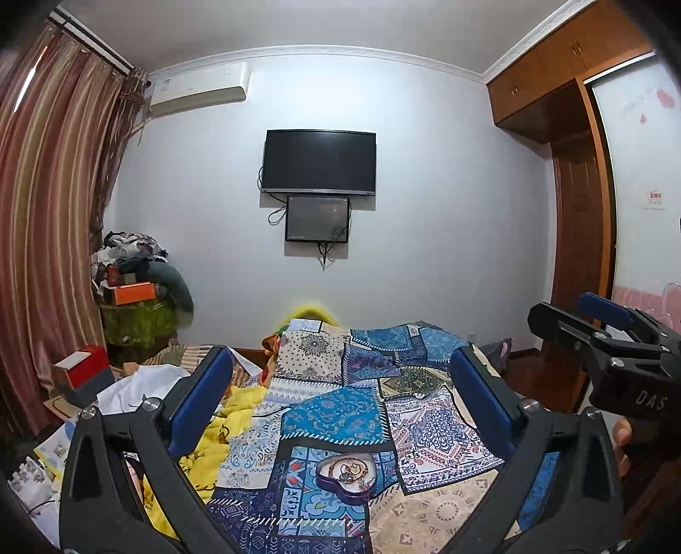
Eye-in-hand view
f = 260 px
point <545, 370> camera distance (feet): 5.5
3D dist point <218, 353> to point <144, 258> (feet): 5.6
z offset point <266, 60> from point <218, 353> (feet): 4.5
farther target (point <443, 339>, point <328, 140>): point <328, 140>
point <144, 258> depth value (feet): 4.3
